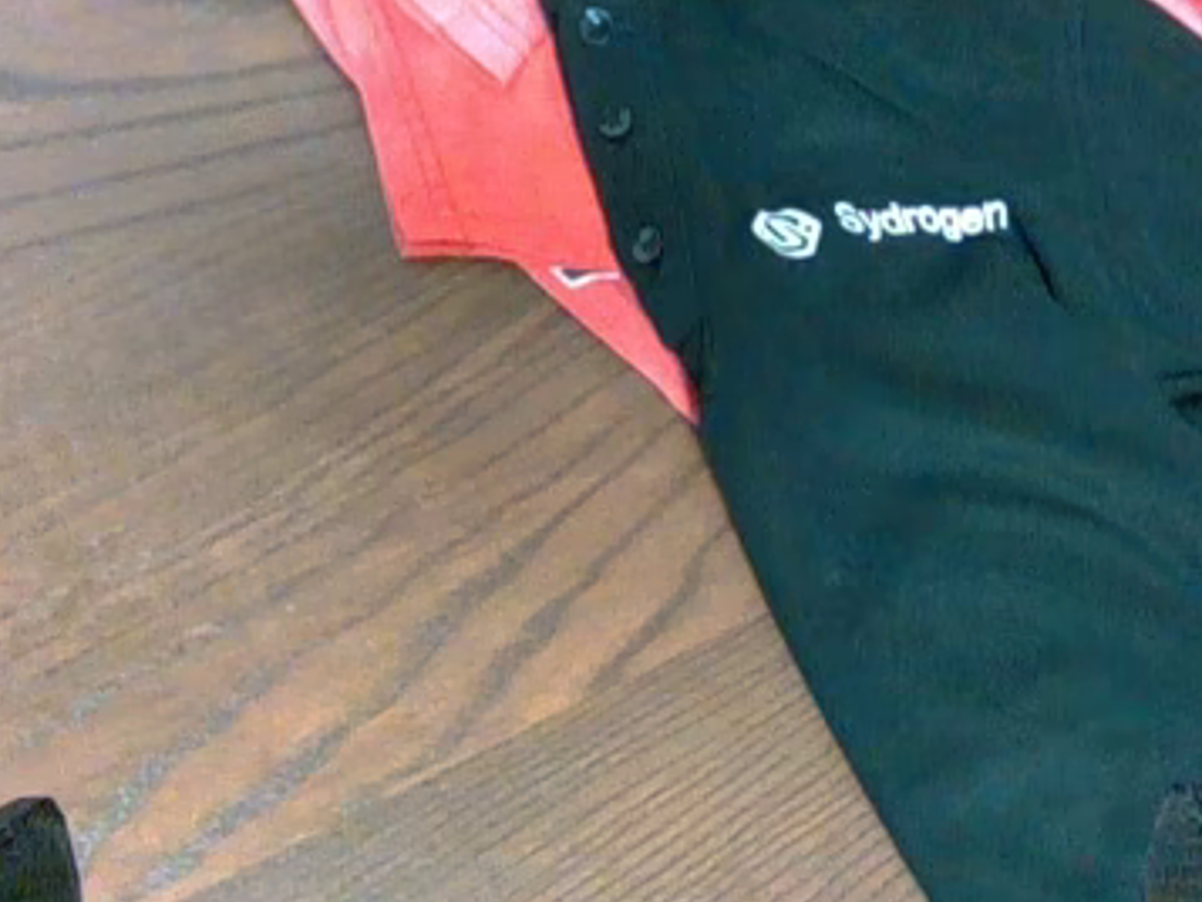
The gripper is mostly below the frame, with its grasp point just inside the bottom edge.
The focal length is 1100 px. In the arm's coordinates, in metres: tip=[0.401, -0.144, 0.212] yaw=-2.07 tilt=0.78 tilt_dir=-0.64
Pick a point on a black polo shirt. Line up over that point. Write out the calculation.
Black polo shirt: pixel (1031, 284)
Spot straight below the gripper: (486, 879)
Gap right in the picture ≈ 0.168 m
Gap up in the picture ≈ 0.185 m
Picture right, in the arm's axes = (cos(yaw), sin(yaw)) = (cos(-2.07), sin(-2.07)) = (-0.479, -0.878)
Picture up, in the arm's axes = (-sin(yaw), cos(yaw)) = (0.878, -0.479)
Move = gap right × picture right + gap up × picture up = 0.168 × (-0.479, -0.878) + 0.185 × (0.878, -0.479) = (0.082, -0.236) m
Target = tip + move = (0.401, -0.144) + (0.082, -0.236) = (0.483, -0.380) m
Length of the move = √(0.082² + (-0.236)²) = 0.250 m
Lined up before moving (within 0.02 m)? 0.250 ≥ 0.02, so no
